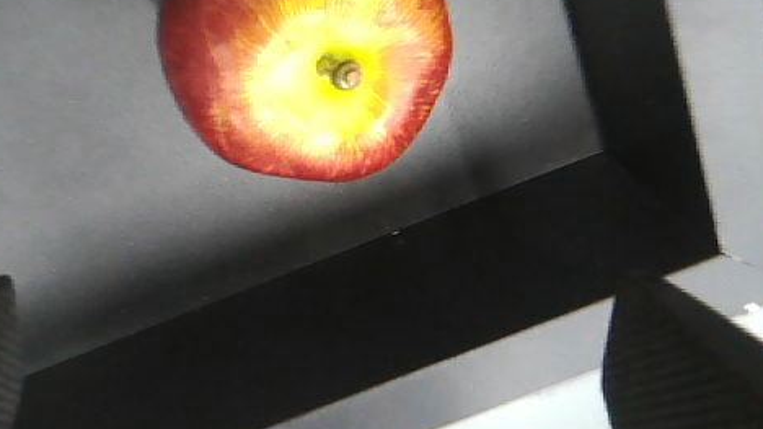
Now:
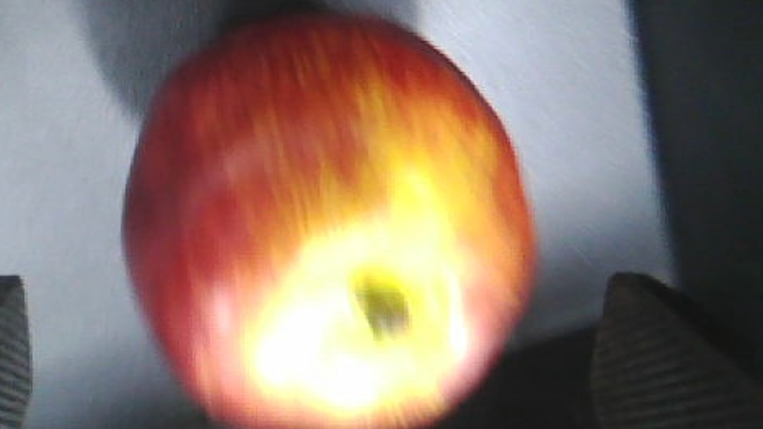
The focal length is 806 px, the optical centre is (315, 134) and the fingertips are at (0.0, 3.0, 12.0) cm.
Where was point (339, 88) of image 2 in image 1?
out of view
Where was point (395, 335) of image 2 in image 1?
[351, 86]
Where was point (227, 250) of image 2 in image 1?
[231, 22]
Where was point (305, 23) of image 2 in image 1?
out of view
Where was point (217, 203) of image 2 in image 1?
out of view
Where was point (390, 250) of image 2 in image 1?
[344, 19]
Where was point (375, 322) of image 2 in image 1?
[337, 75]
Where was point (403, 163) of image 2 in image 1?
out of view
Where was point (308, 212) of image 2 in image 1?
out of view
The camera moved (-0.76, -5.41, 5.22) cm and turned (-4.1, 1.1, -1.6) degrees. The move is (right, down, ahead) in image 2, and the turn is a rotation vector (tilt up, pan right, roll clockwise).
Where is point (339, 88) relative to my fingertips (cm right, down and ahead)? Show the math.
In image 1: out of view, so can't triangulate
Depth ≈ 12.3 cm
Right of the camera = (x - centre x) · depth / focal length = (339 - 315) · 12.3 / 806 = 0.4 cm
Down from the camera = (y - centre y) · depth / focal length = (88 - 134) · 12.3 / 806 = -0.7 cm
From the fingertips = (right, down, depth) - fingertips = (0.4, -0.7, 12.3) - (0.0, 3.0, 12.0) = (0.4, -3.7, 0.3) cm
Would the fingertips close on that exact spot? no
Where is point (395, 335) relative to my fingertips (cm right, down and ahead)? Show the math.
In image 1: (351, 86)
Lens distortion: small
Without the rotation = (351, 86) rotated by (4.1, -1.1, 1.6) degrees = (338, 29)
Parallax in y = 29 - 335 = -306 px
Pixels from centre = 29 - 134 = -105 px
Depth = (focal length · move down - pixels from centre · move ahead) / parallax = (806 · (-5.41) - (-105) · 5.22) / (-306) = (-4360.46 - (-548.1)) / (-306) = -3812.36 / (-306) = 12.5 cm
Right of the camera = (x - centre x) · depth / focal length = (395 - 315) · 12.5 / 806 = 1.2 cm
Down from the camera = (y - centre y) · depth / focal length = (335 - 134) · 12.5 / 806 = 3.1 cm
From the fingertips = (right, down, depth) - fingertips = (1.2, 3.1, 12.5) - (0.0, 3.0, 12.0) = (1.2, 0.1, 0.5) cm
Would the fingertips close on that exact spot? yes
